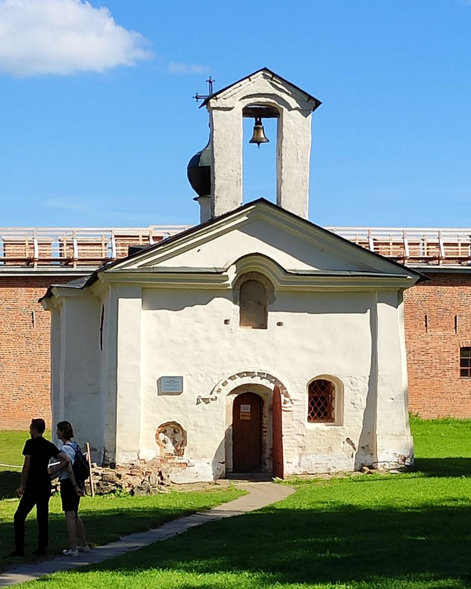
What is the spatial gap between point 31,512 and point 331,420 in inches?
312

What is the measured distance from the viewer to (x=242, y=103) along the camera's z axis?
884 inches

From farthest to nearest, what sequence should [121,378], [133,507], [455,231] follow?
[455,231]
[121,378]
[133,507]

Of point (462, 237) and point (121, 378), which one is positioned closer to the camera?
point (121, 378)

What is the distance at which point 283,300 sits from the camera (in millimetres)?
21926

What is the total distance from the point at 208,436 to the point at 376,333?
4243 mm

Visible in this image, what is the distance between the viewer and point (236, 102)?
22348 mm

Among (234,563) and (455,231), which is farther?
(455,231)

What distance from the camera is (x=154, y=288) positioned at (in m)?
21.4

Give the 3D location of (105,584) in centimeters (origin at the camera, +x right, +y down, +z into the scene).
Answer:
(-125, 278, 1002)

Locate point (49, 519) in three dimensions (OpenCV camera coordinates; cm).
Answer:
(-276, 334, 1549)

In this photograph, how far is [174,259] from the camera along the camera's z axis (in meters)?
21.6

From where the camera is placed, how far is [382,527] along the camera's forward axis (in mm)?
13781

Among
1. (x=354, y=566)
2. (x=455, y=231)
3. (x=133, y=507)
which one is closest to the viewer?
(x=354, y=566)

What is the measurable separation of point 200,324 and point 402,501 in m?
6.46

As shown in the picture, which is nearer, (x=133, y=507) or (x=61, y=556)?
(x=61, y=556)

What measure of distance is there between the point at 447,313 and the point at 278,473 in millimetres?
15479

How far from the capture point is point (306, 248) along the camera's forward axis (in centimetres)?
2216

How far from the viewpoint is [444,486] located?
18833mm

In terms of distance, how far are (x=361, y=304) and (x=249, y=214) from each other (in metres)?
3.16

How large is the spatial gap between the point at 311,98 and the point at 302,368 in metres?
5.91

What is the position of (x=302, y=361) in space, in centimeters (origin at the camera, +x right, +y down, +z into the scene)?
(142, 142, 2194)

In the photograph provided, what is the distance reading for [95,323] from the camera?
76.9ft
